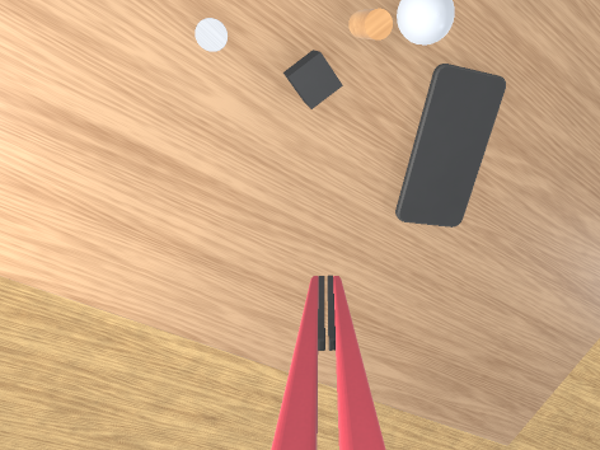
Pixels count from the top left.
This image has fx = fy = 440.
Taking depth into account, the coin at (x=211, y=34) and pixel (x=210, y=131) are 0.072 meters apart.
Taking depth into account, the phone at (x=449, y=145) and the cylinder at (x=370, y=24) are 0.137 meters apart.
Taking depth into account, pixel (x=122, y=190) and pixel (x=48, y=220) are 0.060 meters apart.
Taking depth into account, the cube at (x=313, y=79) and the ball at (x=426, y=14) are 0.092 meters apart.
